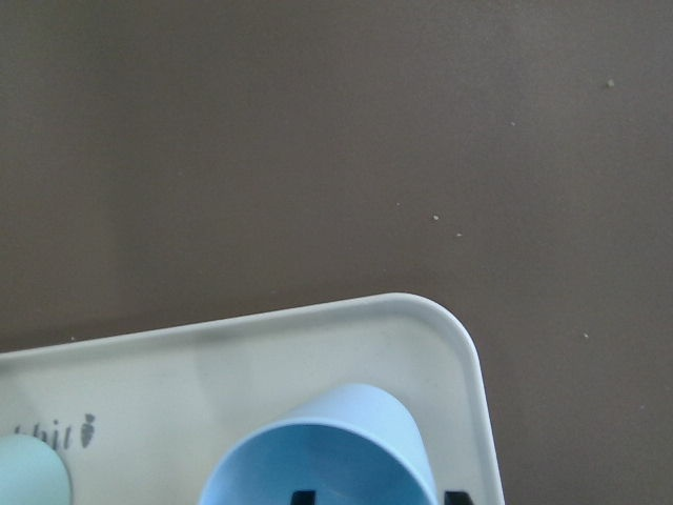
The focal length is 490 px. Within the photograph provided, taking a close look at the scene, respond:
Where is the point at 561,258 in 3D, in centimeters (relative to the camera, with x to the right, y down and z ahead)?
(9.9, 0.3, 21.6)

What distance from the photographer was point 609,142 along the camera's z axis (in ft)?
0.704

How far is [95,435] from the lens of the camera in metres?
0.245

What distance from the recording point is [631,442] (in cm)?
20.9

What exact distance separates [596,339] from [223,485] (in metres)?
0.173

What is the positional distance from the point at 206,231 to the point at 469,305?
0.431ft

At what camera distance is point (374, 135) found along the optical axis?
231 millimetres

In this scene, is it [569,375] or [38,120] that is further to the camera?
[38,120]

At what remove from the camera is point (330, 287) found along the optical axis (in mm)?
231

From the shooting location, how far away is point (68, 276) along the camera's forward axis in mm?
252

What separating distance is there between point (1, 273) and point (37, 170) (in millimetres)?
58

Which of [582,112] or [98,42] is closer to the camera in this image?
[582,112]

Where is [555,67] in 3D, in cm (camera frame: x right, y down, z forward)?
(9.8, -8.3, 21.9)

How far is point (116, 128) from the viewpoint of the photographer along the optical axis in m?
0.251

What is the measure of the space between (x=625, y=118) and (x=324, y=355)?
172 mm

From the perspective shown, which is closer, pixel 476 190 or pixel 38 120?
pixel 476 190

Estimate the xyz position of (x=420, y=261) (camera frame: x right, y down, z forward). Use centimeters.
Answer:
(3.8, 0.5, 22.5)

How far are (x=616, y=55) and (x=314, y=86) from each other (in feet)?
0.449

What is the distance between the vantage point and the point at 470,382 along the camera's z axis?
0.216 m

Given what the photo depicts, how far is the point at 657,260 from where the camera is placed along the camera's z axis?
0.210 metres

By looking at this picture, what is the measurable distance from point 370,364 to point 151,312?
112mm
